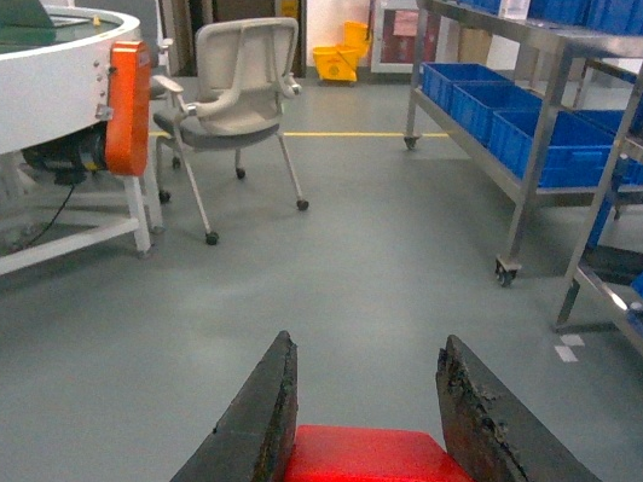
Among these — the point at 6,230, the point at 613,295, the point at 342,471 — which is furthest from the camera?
the point at 6,230

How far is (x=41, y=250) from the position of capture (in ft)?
5.510

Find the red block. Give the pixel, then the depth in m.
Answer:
(380, 472), 0.076 m

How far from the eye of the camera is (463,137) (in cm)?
217.9

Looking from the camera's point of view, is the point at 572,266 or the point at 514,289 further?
the point at 514,289

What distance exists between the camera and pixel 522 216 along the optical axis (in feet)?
5.587

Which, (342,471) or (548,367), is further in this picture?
(548,367)

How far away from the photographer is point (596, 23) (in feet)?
5.549

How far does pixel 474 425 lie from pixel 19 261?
1886mm

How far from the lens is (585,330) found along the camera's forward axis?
1.647m

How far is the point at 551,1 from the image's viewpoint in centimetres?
189.4

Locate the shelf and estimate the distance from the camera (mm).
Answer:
(544, 122), 1529 mm

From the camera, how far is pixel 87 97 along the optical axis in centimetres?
147.7

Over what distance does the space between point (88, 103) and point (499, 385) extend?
165.4cm

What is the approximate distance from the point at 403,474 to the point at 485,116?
2.142 m

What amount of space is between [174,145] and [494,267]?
4.626ft

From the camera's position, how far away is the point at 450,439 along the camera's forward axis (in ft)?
0.289

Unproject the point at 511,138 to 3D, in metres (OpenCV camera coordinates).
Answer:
(0.711, -0.384, 1.820)

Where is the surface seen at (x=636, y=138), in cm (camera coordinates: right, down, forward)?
(82.0, -26.8, 126.4)
